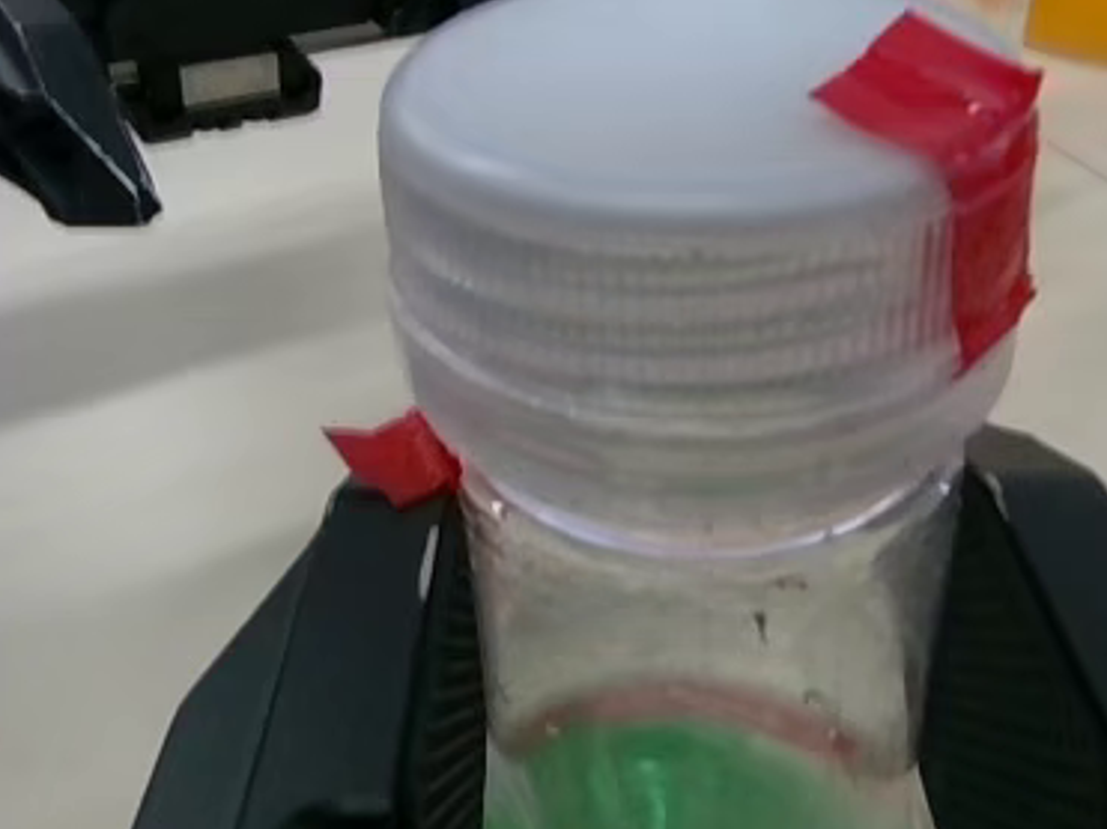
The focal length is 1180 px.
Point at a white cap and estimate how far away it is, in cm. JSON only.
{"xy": [672, 308], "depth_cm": 5.9}
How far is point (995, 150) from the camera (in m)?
0.061
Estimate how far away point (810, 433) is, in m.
0.063
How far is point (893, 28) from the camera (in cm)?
7.1
